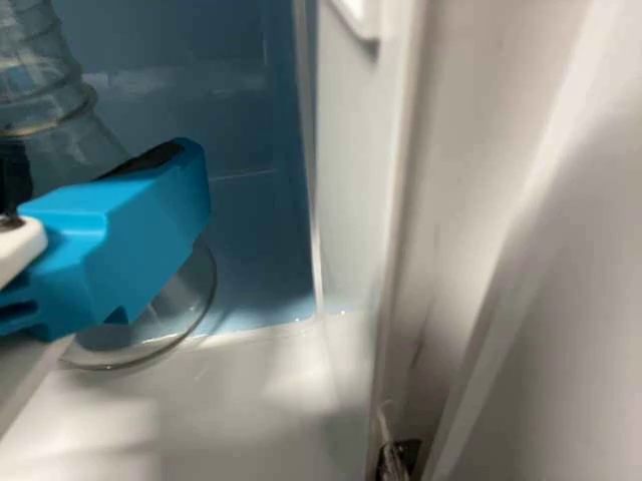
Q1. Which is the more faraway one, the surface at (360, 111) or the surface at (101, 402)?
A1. the surface at (101, 402)

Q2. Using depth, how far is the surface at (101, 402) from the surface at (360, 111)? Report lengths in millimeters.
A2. 177mm

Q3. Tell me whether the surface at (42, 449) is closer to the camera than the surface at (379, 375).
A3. nope

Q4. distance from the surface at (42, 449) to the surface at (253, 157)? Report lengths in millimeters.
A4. 186mm

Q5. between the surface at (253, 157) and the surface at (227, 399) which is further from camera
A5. the surface at (253, 157)

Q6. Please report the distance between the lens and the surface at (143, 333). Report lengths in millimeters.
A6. 197mm

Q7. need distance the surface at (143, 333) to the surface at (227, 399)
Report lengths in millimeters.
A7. 48mm

